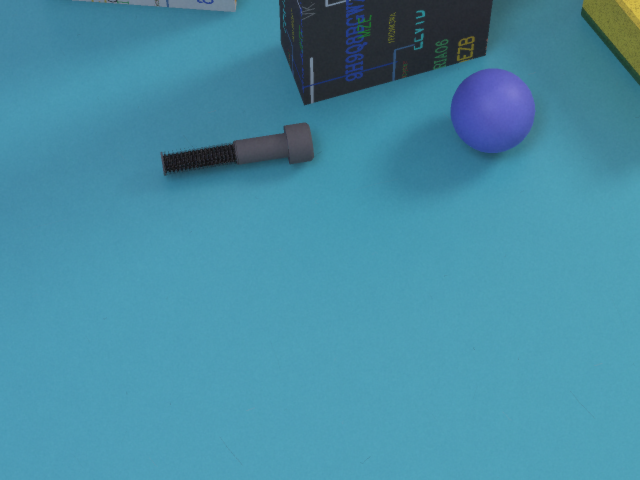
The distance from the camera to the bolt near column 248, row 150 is 0.887 meters.
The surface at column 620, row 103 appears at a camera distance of 0.915 meters.
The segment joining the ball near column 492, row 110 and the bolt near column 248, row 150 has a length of 0.116 meters.
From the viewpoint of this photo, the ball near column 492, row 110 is 0.871 meters away.
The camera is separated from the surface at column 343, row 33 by 0.871 meters.
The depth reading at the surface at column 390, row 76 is 0.917 meters.
